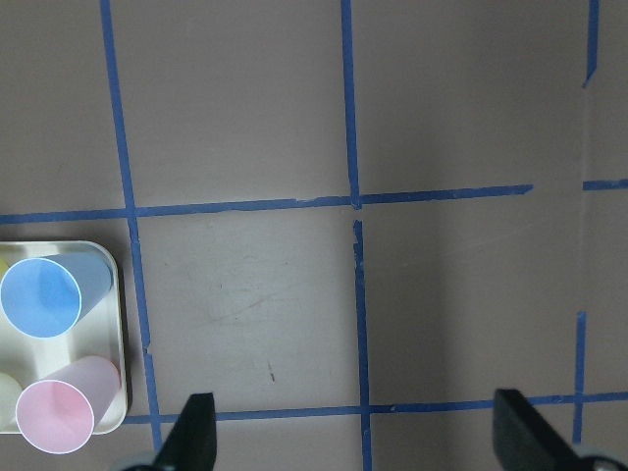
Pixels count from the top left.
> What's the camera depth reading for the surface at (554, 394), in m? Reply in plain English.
The z-distance from the camera to the surface at (554, 394) is 0.515 m.
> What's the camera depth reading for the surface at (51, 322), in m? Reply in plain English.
The z-distance from the camera to the surface at (51, 322) is 0.443 m.
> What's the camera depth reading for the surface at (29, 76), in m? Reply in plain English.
The z-distance from the camera to the surface at (29, 76) is 0.468 m.
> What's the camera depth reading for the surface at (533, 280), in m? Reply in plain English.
The z-distance from the camera to the surface at (533, 280) is 0.494 m.
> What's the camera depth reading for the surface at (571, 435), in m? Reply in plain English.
The z-distance from the camera to the surface at (571, 435) is 0.522 m.
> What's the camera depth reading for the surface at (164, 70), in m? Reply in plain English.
The z-distance from the camera to the surface at (164, 70) is 0.465 m.
